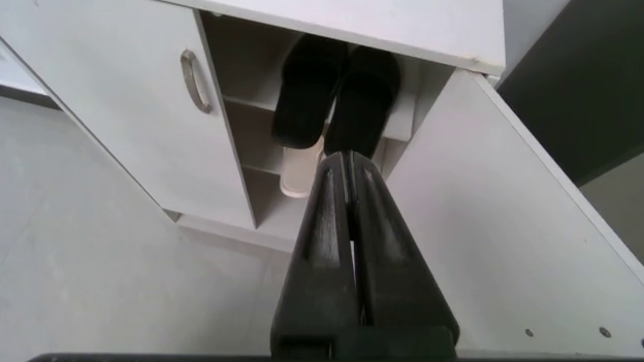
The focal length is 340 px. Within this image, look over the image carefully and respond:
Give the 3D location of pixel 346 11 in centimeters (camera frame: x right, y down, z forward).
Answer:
(2.5, -17.9, 35.8)

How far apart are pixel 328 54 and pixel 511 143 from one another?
326mm

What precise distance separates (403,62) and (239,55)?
0.897 feet

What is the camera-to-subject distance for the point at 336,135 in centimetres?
50.9

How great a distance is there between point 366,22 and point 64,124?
114.9cm

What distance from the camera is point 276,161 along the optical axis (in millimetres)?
701

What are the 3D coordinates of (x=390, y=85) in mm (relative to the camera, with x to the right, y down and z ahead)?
(104, -146, 515)

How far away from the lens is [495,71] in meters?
0.338

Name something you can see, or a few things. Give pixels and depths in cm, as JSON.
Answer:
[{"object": "black slippers", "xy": [331, 88], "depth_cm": 53.1}]

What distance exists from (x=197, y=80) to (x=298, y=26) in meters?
0.172

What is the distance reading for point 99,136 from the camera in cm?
64.8

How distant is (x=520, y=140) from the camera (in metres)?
0.302

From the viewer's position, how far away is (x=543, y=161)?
280 millimetres

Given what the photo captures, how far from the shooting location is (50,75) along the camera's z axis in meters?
0.487

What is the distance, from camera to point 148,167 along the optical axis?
2.421ft
